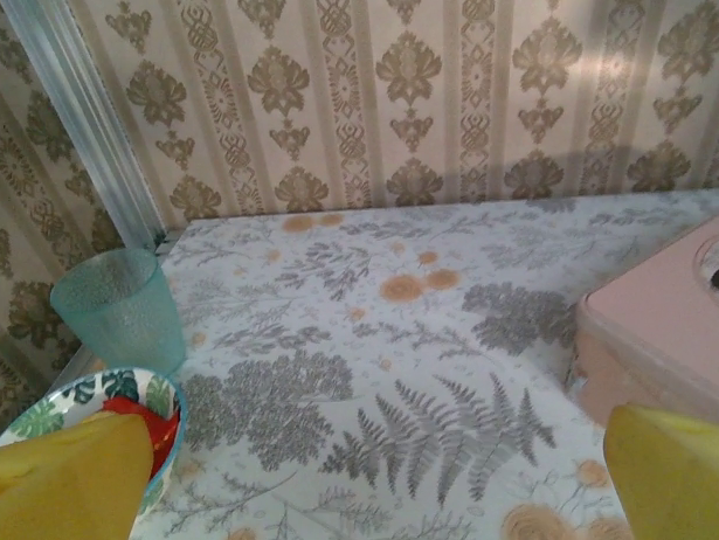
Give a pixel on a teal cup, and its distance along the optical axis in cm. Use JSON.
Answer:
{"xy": [118, 307], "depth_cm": 31.8}

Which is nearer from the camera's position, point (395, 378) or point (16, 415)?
point (395, 378)

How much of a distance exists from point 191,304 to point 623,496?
43.5 cm

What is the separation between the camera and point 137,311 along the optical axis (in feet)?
1.077

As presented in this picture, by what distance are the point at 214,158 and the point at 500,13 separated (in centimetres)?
35.7

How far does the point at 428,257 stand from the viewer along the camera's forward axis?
1.561 feet

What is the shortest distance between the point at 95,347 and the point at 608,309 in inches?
13.89

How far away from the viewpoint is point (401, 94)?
49.5 centimetres

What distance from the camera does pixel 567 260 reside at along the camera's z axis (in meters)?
0.447

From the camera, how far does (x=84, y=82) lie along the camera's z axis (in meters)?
0.495

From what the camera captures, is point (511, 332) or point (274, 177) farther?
point (274, 177)

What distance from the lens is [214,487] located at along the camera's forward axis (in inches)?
11.96

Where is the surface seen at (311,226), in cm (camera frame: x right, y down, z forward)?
(-5.8, -5.3, 55.6)

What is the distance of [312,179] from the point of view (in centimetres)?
56.6

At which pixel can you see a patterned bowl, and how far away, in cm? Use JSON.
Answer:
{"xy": [88, 393], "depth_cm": 31.9}

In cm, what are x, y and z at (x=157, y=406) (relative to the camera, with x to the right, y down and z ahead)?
(-14.1, 9.5, 31.8)

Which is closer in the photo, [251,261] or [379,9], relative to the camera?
[379,9]

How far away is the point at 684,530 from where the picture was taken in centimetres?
7.1

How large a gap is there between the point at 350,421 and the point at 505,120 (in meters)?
0.366
